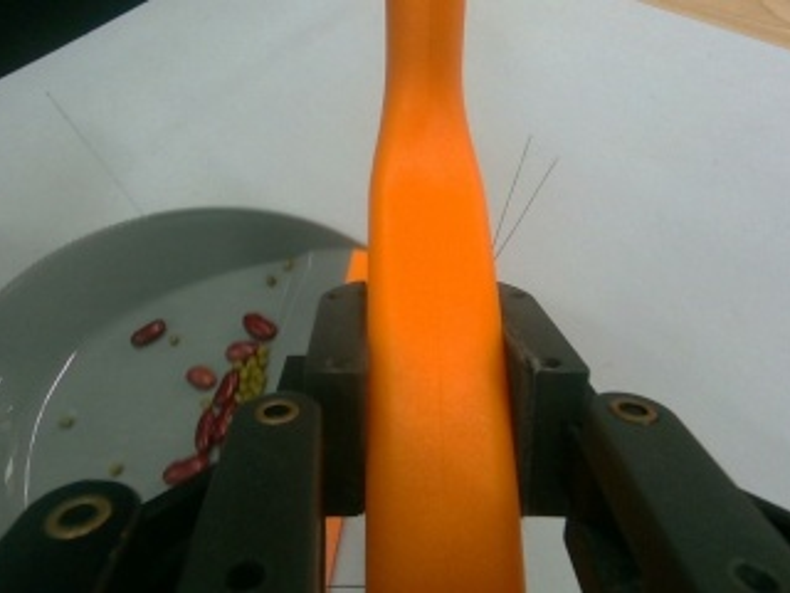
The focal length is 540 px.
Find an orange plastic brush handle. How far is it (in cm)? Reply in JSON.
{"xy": [443, 470], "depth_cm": 7.6}
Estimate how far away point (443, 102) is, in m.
0.11
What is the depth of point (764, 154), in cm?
23.6
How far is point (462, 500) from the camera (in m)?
0.07
